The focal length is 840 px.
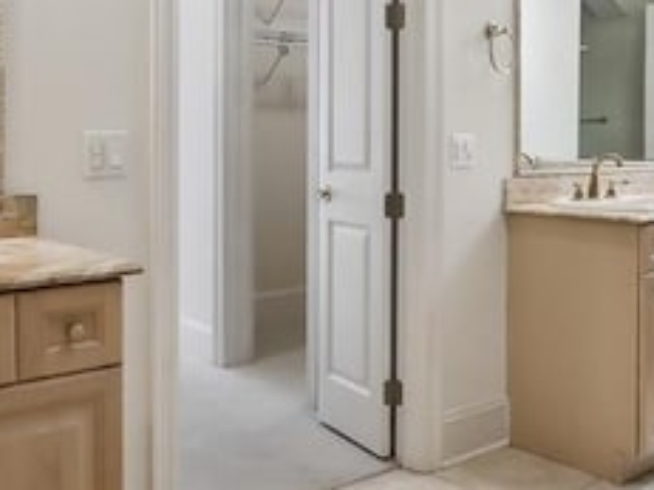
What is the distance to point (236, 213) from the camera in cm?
404

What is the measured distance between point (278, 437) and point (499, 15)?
1.76 m

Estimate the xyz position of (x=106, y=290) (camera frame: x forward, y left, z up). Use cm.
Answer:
(159, 41, -8)

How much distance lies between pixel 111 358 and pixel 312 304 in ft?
5.87

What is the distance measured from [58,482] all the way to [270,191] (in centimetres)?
326

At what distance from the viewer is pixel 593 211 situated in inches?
111

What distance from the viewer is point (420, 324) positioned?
2.86 m

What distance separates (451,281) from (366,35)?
3.01 feet

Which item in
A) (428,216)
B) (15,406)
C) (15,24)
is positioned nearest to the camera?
(15,406)

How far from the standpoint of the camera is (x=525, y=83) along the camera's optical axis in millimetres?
3048

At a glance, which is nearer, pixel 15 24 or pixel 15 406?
pixel 15 406

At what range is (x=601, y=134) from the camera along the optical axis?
3.39 metres

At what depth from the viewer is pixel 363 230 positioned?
303 cm

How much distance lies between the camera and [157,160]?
2182 mm

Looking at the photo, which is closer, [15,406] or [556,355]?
[15,406]

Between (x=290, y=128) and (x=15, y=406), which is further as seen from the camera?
(x=290, y=128)

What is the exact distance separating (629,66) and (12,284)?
9.49ft

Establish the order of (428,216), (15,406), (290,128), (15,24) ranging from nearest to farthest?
1. (15,406)
2. (15,24)
3. (428,216)
4. (290,128)

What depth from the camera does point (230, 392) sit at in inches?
150

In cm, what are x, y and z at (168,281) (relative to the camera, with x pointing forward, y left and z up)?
(223, 42, -9)

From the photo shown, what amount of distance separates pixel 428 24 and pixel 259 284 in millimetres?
2300

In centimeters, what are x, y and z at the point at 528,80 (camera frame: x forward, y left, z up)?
(306, -75, 62)

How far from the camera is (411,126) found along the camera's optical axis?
279cm
